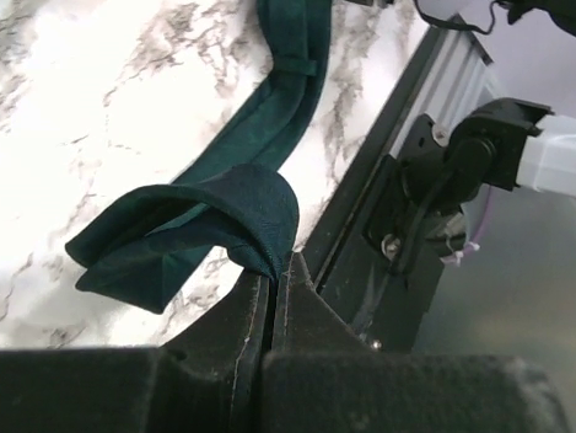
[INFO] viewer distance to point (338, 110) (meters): 0.49
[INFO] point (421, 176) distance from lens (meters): 0.49
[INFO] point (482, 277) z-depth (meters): 0.57
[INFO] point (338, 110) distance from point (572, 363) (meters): 0.49
